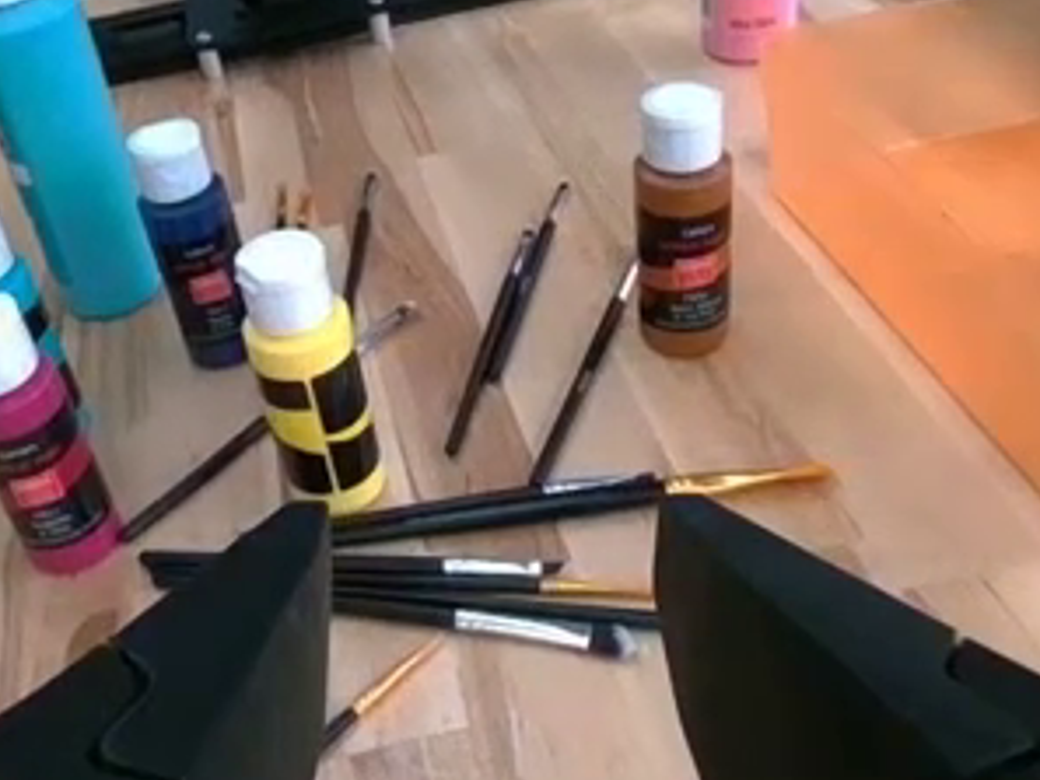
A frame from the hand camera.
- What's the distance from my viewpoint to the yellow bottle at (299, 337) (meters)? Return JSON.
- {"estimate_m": 0.344}
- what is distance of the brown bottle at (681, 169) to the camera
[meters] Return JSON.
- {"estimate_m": 0.382}
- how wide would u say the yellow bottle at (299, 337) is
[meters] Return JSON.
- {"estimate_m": 0.030}
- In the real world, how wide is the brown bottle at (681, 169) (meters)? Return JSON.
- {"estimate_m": 0.032}
